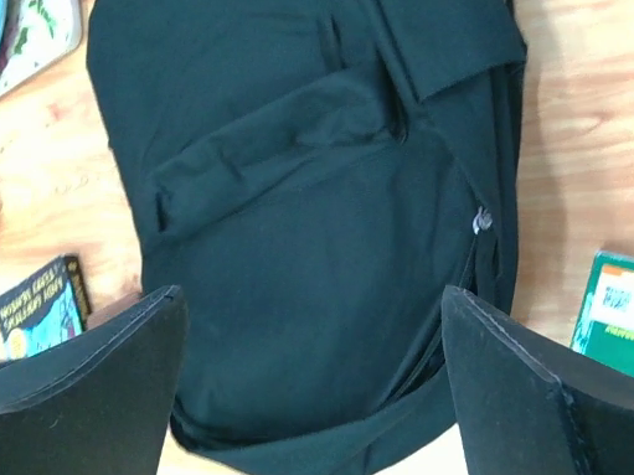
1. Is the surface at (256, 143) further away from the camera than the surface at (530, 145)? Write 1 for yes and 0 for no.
1
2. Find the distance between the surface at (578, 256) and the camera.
~30.0 cm
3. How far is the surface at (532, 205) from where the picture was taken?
~31.3 cm
